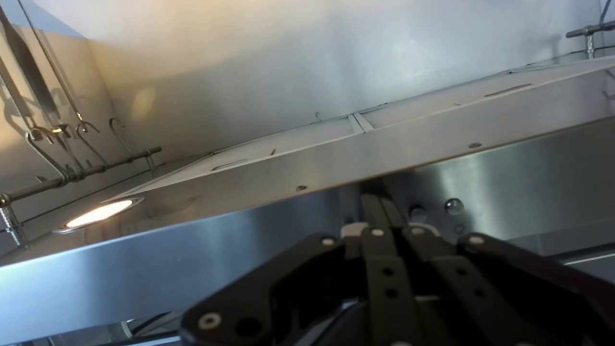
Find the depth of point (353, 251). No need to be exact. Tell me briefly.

About 12 cm from the camera.

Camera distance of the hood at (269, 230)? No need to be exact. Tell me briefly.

Close to 18 cm.

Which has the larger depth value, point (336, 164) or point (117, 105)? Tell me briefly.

Point (117, 105), by depth.

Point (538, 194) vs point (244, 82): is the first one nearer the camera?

yes

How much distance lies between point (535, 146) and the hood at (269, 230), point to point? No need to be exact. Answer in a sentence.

It comes to 13 cm.

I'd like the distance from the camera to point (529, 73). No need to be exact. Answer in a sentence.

That's 48 cm.

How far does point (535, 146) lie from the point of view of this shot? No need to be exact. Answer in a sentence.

I'd say 16 cm.

